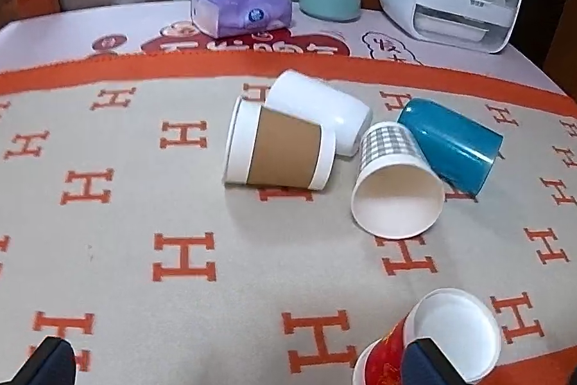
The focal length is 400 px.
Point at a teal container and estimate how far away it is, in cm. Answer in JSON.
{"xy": [458, 147], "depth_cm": 32.0}
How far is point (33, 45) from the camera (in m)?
0.571
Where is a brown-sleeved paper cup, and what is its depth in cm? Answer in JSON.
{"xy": [273, 147], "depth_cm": 29.9}
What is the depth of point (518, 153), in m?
0.397
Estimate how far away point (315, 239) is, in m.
0.306
